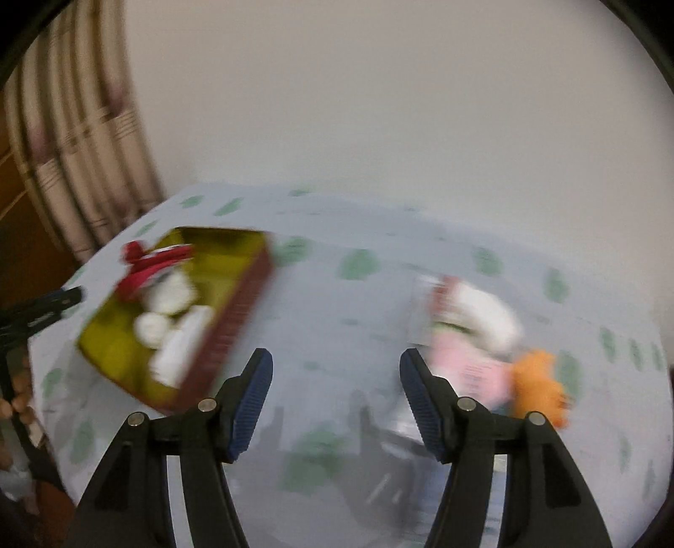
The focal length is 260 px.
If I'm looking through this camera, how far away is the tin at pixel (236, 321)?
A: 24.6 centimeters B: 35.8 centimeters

A: 24.6 centimeters

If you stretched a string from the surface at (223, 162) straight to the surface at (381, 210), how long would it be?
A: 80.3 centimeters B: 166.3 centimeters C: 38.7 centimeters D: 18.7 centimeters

C: 38.7 centimeters

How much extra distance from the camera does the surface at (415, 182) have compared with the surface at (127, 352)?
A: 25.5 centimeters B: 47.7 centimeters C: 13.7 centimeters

C: 13.7 centimeters

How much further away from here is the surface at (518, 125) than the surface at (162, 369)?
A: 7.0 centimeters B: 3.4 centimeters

B: 3.4 centimeters

